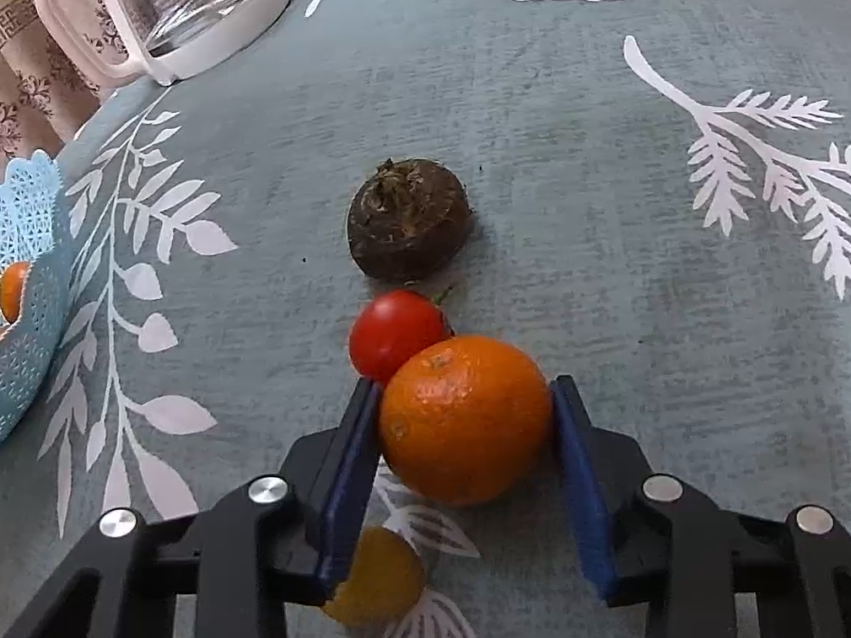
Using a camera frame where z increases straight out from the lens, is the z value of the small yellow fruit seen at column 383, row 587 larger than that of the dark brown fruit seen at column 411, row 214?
No.

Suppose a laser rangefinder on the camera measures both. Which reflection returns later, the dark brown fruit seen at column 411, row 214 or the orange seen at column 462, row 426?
The dark brown fruit.

